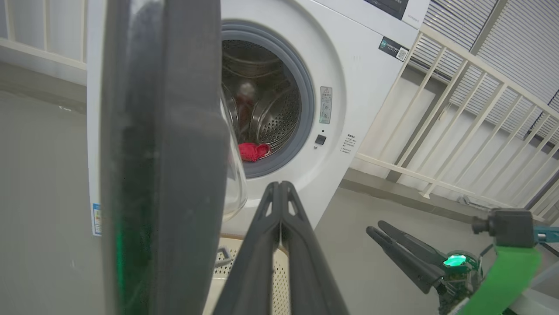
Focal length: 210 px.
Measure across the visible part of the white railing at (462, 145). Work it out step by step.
True size ≈ 85.7 cm
Edges: (439, 186), (503, 75)
Apparent size = √((503 - 439)² + (186 - 75)²) = 128 px
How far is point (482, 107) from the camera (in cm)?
140.6
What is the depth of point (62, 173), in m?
0.755
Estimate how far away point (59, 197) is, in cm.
66.5
